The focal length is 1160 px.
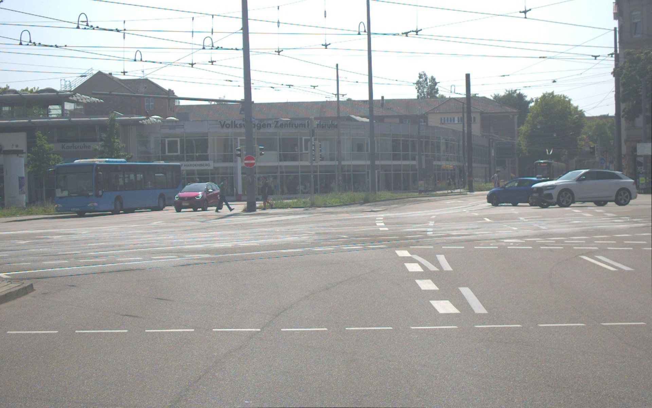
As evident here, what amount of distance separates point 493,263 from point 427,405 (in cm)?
1294

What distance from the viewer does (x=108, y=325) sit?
1268 centimetres

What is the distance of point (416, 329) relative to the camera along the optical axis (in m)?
12.3

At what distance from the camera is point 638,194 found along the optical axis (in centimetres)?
5218

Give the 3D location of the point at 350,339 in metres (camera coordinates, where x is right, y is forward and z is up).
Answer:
(0.26, 11.56, -1.38)

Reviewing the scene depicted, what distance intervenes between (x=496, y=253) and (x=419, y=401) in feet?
50.1

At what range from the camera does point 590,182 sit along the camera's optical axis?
2017 inches

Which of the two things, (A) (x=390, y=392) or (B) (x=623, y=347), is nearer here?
(A) (x=390, y=392)

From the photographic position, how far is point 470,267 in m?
20.3

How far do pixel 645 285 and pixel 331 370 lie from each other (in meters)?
9.24

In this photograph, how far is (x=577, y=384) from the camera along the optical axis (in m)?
8.94

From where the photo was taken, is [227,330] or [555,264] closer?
[227,330]

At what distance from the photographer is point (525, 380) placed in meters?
9.24

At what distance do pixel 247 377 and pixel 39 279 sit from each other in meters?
9.99

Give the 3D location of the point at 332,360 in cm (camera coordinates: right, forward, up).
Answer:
(8, 1014, -139)

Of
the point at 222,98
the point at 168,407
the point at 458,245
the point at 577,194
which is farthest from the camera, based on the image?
the point at 222,98

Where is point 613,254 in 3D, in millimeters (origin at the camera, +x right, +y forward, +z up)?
(5712, 22975, -1079)

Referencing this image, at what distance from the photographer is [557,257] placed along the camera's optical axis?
22.1 metres

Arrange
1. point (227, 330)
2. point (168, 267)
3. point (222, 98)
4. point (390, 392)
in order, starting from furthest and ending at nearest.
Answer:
1. point (222, 98)
2. point (168, 267)
3. point (227, 330)
4. point (390, 392)

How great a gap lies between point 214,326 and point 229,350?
173cm

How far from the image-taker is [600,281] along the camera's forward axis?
1792 cm

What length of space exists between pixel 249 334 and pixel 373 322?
174 cm

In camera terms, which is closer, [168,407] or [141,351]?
[168,407]
